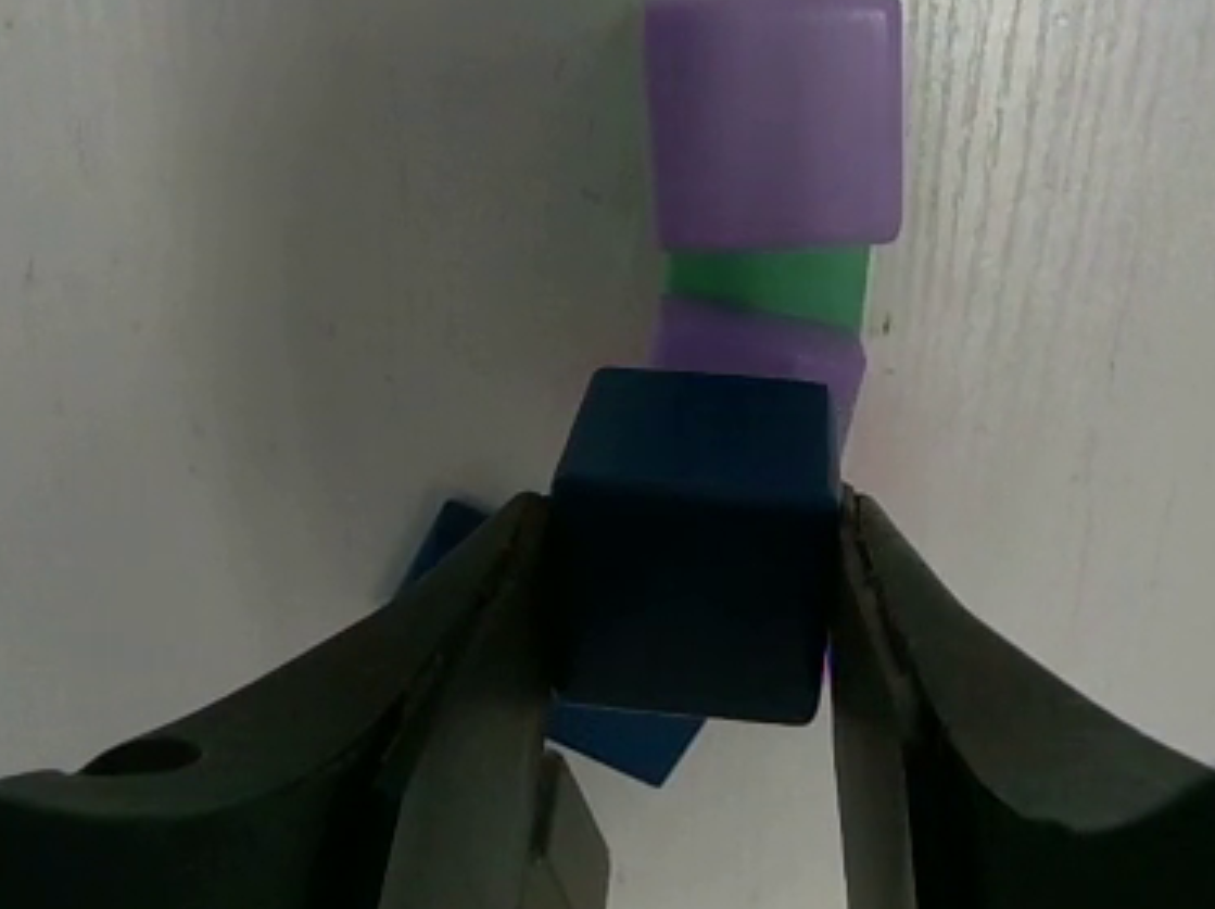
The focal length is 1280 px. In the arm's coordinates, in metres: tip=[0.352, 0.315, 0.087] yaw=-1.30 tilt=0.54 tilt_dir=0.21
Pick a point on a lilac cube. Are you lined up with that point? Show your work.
Lilac cube: at (773, 79)
Where the gripper would land: (696, 519)
Offset right in the image ≈ 0.010 m
Offset up in the image ≈ 0.049 m
Image right, in the arm's axes = (cos(yaw), sin(yaw)) = (cos(-1.30), sin(-1.30)) = (0.267, -0.964)
Image up, in the arm's axes = (-sin(yaw), cos(yaw)) = (0.964, 0.267)
Move = offset right × image right + offset up × image up = 0.010 × (0.267, -0.964) + 0.049 × (0.964, 0.267) = (0.050, 0.003) m
Goal = tip + move = (0.352, 0.315) + (0.050, 0.003) = (0.402, 0.318) m
Length of the move = √(0.050² + 0.003²) = 0.050 m
Lined up (within 0.02 m)? 0.050 ≥ 0.02, so no
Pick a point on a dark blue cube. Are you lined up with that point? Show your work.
Dark blue cube: at (695, 480)
Where the gripper would land: (696, 519)
Offset right in the image ≈ 0.000 m
Offset up in the image ≈ 0.012 m
Image right, in the arm's axes = (cos(yaw), sin(yaw)) = (cos(-1.30), sin(-1.30)) = (0.267, -0.964)
Image up, in the arm's axes = (-sin(yaw), cos(yaw)) = (0.964, 0.267)
Move = offset right × image right + offset up × image up = 0.000 × (0.267, -0.964) + 0.012 × (0.964, 0.267) = (0.012, 0.003) m
Goal = tip + move = (0.352, 0.315) + (0.012, 0.003) = (0.364, 0.318) m
Length of the move = √(0.012² + 0.003²) = 0.012 m
Lined up (within 0.02 m)? 0.012 < 0.02, so yes
